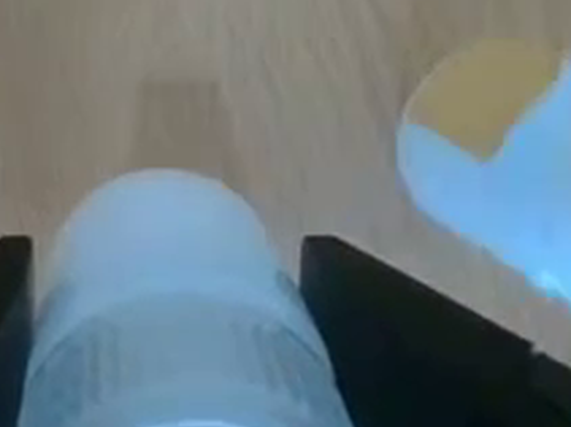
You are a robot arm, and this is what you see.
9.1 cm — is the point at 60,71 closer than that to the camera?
no
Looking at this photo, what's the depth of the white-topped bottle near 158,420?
7.0 cm
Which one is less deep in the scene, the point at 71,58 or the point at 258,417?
the point at 258,417
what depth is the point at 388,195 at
16.3 cm
